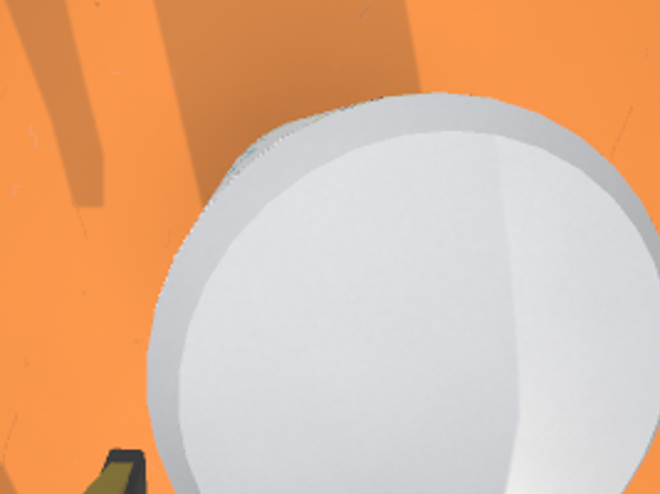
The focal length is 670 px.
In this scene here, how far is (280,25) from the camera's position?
17.9 cm

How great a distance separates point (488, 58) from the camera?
0.19 meters

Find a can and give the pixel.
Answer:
[411, 351]

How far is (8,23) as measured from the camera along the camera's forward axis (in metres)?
0.17

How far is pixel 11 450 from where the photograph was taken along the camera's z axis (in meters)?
0.19
